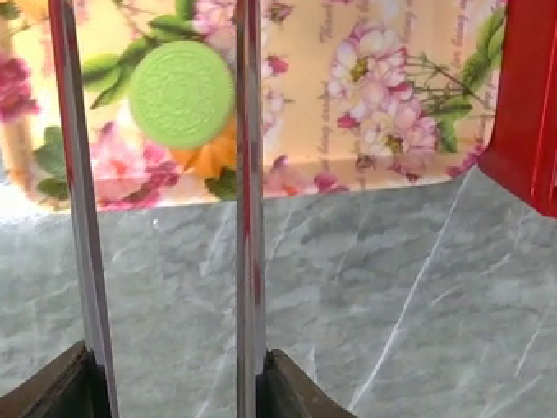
Depth of the spot at column 209, row 32 from the viewer? Report lengths in millimetres.
277
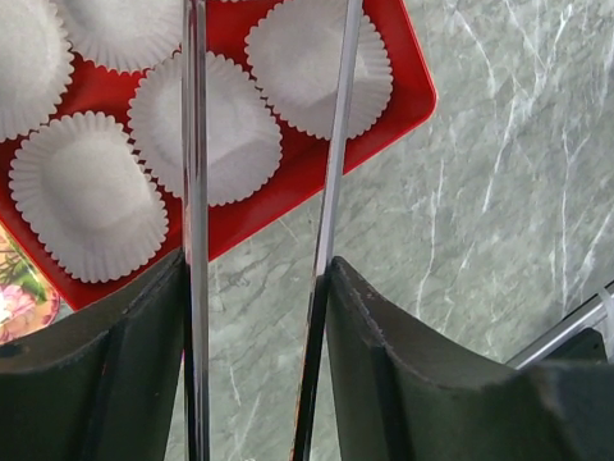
Depth of the spot at column 599, row 328 from the viewer? Report lengths in millimetres.
459
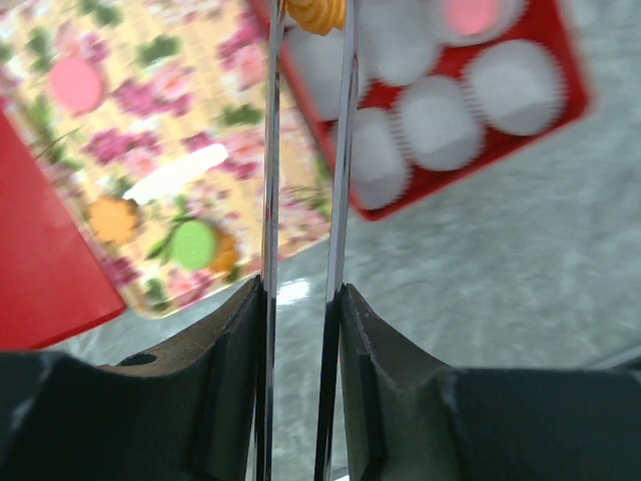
Depth of the spot at column 589, row 27 from the viewer? Report lengths in millimetres.
343
